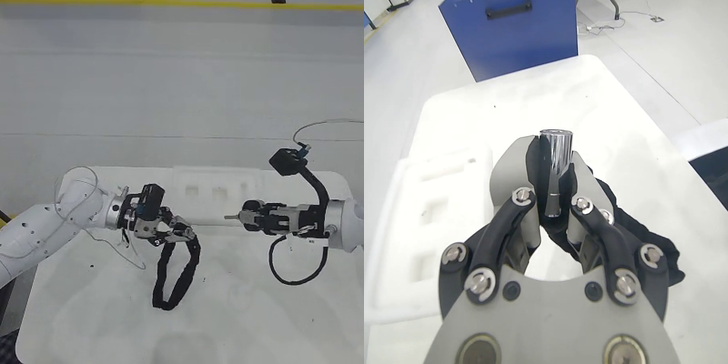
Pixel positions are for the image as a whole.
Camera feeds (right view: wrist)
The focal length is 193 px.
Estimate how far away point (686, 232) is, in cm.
28.6
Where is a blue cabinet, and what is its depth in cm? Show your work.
Pixel: (510, 33)
Edges: (451, 33), (575, 0)
Apparent span = sqrt((575 - 451)^2 + (33 - 0)^2) = 128 px
Physical span: about 40.1 cm
Depth = focal length * physical span / apparent span = 193 * 40.1 / 128 = 60.5 cm
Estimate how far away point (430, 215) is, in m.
0.34
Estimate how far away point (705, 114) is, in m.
1.22
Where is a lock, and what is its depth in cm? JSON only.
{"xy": [554, 174], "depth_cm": 10.6}
